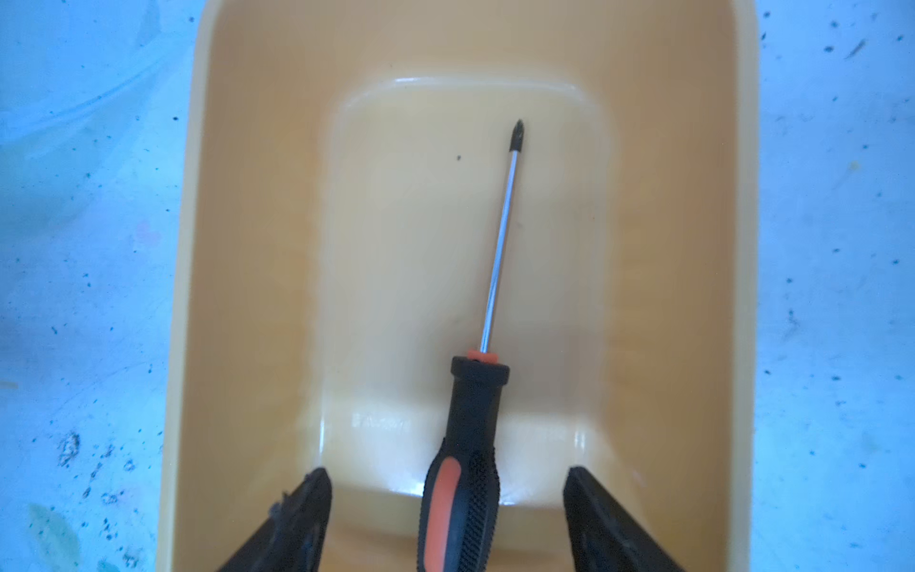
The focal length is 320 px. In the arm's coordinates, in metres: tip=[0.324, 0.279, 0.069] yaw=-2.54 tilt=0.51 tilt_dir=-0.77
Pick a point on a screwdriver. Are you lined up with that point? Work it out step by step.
Screwdriver: at (475, 421)
Where the gripper would land: (462, 426)
Offset right in the image ≈ 0.005 m
Offset up in the image ≈ 0.002 m
Image right, in the arm's axes = (cos(yaw), sin(yaw)) = (cos(-2.54), sin(-2.54)) = (-0.824, -0.566)
Image up, in the arm's axes = (-sin(yaw), cos(yaw)) = (0.566, -0.824)
Move = offset right · image right + offset up · image up = 0.005 · (-0.824, -0.566) + 0.002 · (0.566, -0.824) = (-0.003, -0.004) m
Target = tip + move = (0.324, 0.279) + (-0.003, -0.004) = (0.321, 0.275) m
Distance to move = √((-0.003)² + (-0.004)²) = 0.005 m
Lined up (within 0.02 m)? 0.005 < 0.02, so yes
